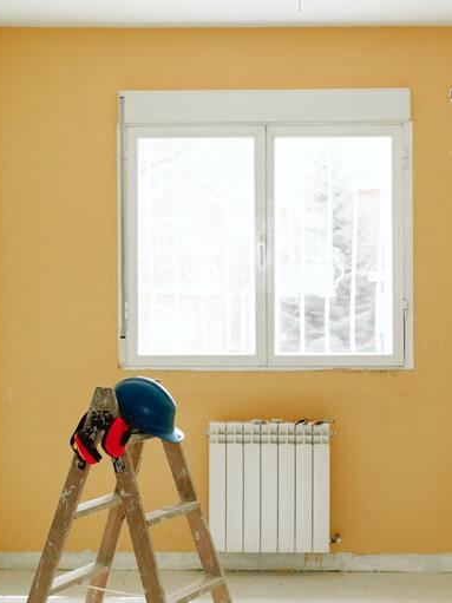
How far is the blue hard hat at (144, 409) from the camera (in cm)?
309.4
